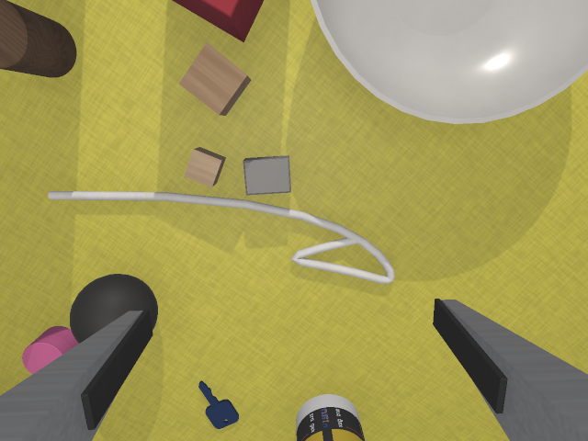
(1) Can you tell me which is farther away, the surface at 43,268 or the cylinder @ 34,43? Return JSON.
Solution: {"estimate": "surface at 43,268"}
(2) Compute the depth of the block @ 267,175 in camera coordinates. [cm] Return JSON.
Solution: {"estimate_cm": 25.2}
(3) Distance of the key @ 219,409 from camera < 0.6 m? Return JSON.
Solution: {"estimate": true}
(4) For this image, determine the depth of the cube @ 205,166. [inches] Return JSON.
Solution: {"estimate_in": 9.9}
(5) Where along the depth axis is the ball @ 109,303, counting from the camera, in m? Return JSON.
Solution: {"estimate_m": 0.243}
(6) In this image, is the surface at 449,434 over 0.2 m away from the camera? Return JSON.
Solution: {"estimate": true}
